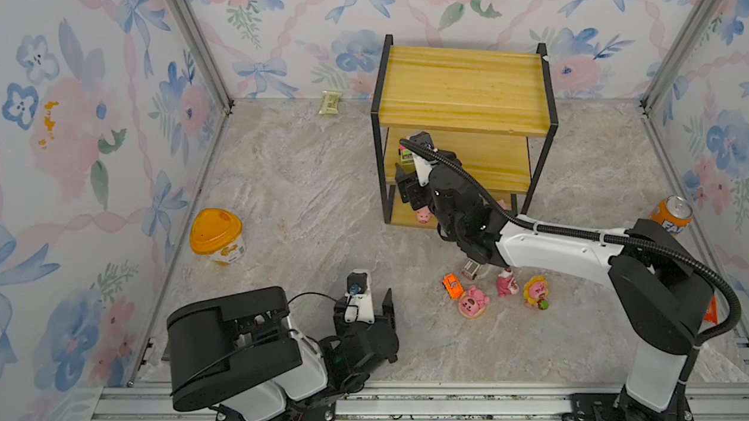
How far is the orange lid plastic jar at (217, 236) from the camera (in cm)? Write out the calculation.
True size ≈ 10.8 cm
Endpoints: (217, 208), (217, 263)
Size in pixels = 263 - 208 = 55 px
Focal length ≈ 440 px
Distance from the camera = focal length · true size / size in pixels = 440 · 10.8 / 55 = 86.4 cm
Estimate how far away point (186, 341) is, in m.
0.457
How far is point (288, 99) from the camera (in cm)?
123.9
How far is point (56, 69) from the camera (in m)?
0.661
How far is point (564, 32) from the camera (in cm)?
109.3
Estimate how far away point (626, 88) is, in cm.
122.5
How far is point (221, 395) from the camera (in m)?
0.454
